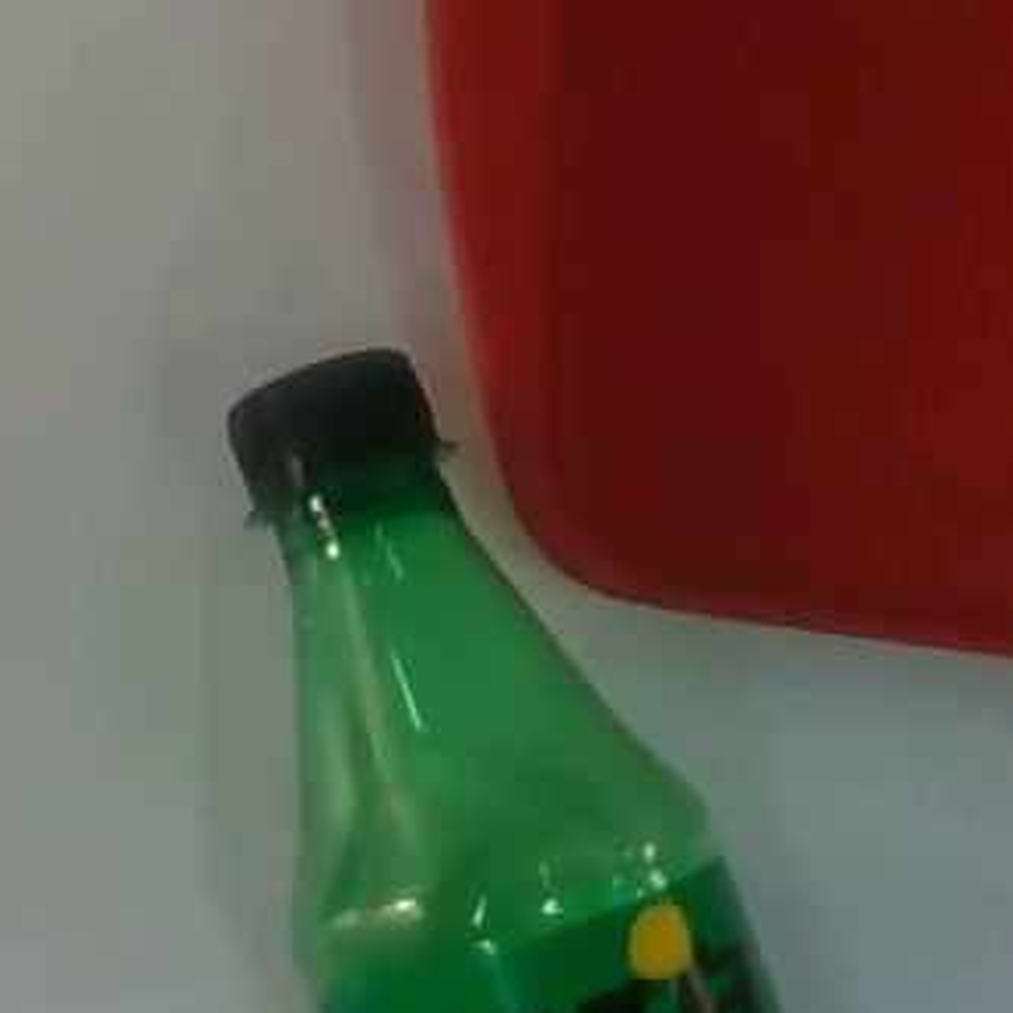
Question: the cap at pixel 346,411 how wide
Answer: 15 mm.

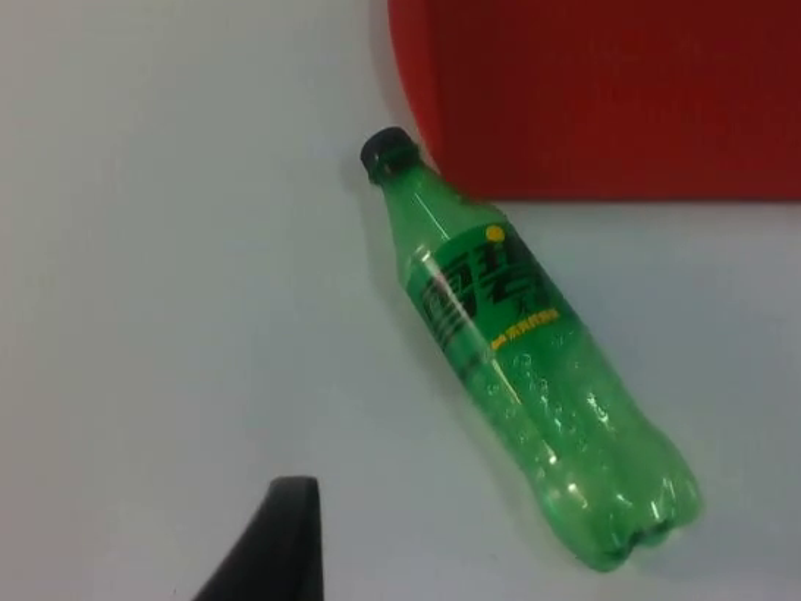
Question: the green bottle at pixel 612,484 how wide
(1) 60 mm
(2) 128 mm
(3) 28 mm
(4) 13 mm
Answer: (1)

